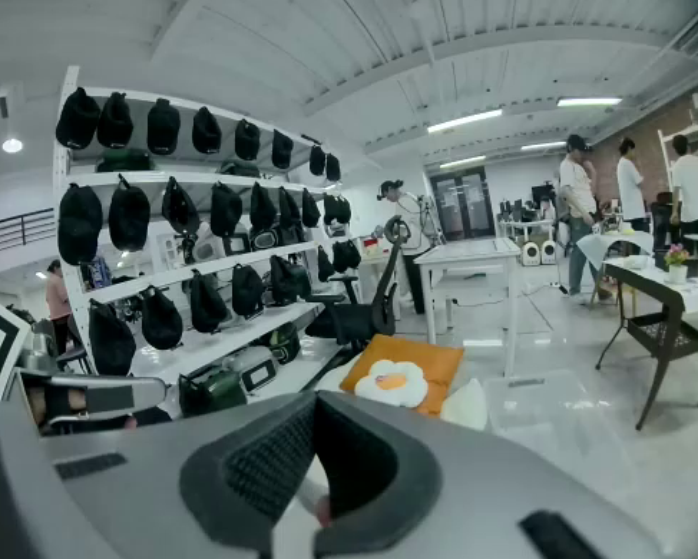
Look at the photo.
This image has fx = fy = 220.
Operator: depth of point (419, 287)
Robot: The depth is 2.50m.
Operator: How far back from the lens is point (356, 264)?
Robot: 2.07m or so.
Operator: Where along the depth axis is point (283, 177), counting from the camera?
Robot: Somewhere near 2.20m.
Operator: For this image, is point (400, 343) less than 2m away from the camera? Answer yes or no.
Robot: yes
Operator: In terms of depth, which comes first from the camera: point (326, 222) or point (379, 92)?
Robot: Point (326, 222), by the look of it.
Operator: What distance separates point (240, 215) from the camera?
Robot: That's 0.97m.
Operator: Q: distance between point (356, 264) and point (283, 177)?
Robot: Roughly 1.27m in a straight line.
